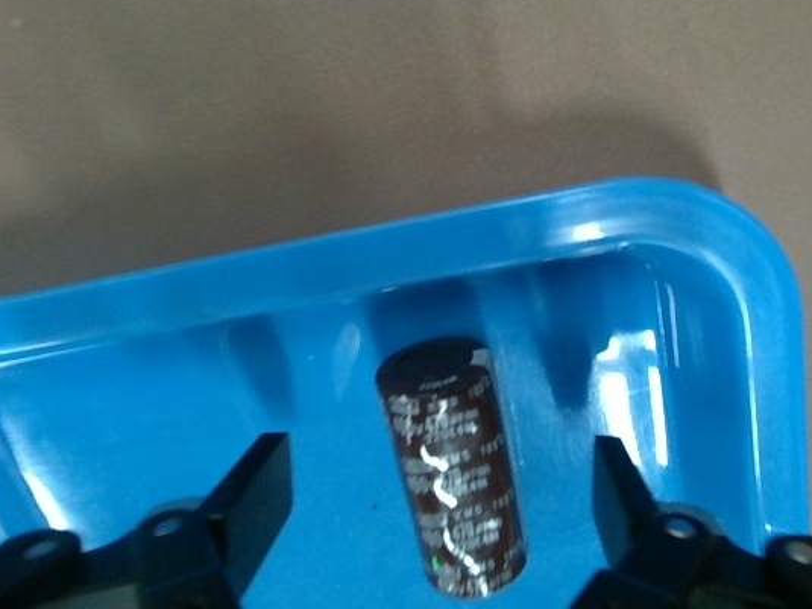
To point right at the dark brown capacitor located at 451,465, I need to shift 4 mm right and 14 mm up.
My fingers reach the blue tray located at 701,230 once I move 55 mm right, 70 mm up and 41 mm back.
